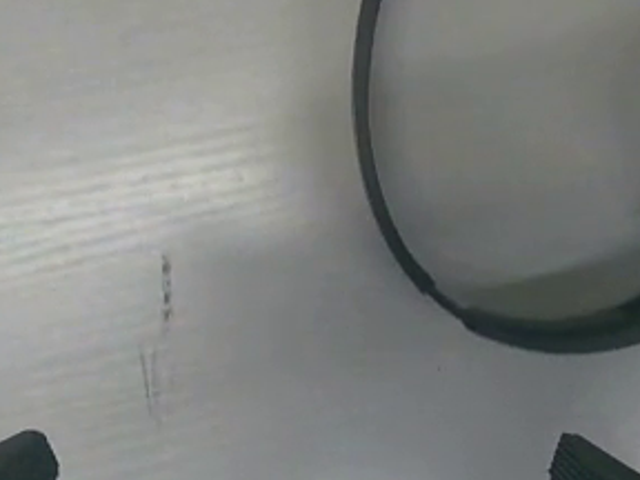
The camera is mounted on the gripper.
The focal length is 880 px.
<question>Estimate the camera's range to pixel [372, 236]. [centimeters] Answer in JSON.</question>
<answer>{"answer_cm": 25.7}</answer>
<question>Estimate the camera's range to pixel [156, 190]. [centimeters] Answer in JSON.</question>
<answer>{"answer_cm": 25.6}</answer>
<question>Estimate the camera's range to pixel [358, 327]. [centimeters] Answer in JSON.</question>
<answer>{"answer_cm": 25.9}</answer>
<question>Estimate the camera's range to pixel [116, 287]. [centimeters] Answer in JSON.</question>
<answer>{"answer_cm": 25.8}</answer>
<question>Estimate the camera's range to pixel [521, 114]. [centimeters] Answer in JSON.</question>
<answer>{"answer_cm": 25.5}</answer>
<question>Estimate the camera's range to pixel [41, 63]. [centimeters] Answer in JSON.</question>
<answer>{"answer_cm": 25.4}</answer>
